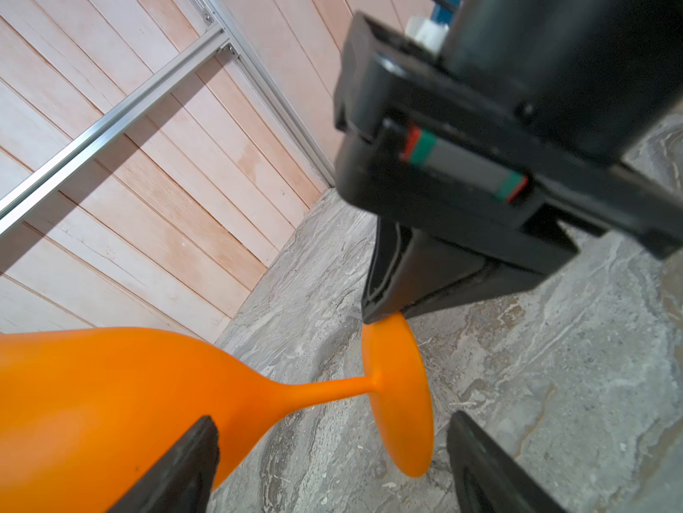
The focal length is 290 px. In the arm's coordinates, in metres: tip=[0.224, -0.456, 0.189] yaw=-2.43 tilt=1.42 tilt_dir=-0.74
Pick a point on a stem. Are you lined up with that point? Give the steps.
Stem: pixel (329, 389)
Going straight down, the gripper lands: below the image
Offset right in the image ≈ -0.011 m
Offset up in the image ≈ 0.021 m
Image right, in the arm's axes = (cos(yaw), sin(yaw)) = (cos(-2.43), sin(-2.43)) = (-0.757, -0.653)
Image up, in the arm's axes = (-sin(yaw), cos(yaw)) = (0.653, -0.757)
Move = offset right × image right + offset up × image up = -0.011 × (-0.757, -0.653) + 0.021 × (0.653, -0.757) = (0.022, -0.009) m
New position = tip + move = (0.224, -0.456) + (0.022, -0.009) = (0.246, -0.465) m
Length of the move = √(0.022² + (-0.009)²) = 0.024 m
Lined up (within 0.02 m)? 0.024 ≥ 0.02, so no
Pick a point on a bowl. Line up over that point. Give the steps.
Bowl: pixel (62, 400)
Going straight down, the gripper lands: below the image
Offset right in the image ≈ -0.052 m
Offset up in the image ≈ -0.001 m
Image right, in the arm's axes = (cos(yaw), sin(yaw)) = (cos(-2.43), sin(-2.43)) = (-0.757, -0.653)
Image up, in the arm's axes = (-sin(yaw), cos(yaw)) = (0.653, -0.757)
Move = offset right × image right + offset up × image up = -0.052 × (-0.757, -0.653) + (-0.001) × (0.653, -0.757) = (0.039, 0.035) m
New position = tip + move = (0.224, -0.456) + (0.039, 0.035) = (0.263, -0.421) m
Length of the move = √(0.039² + 0.035²) = 0.052 m
Lined up before moving (within 0.02 m)? 0.052 ≥ 0.02, so no
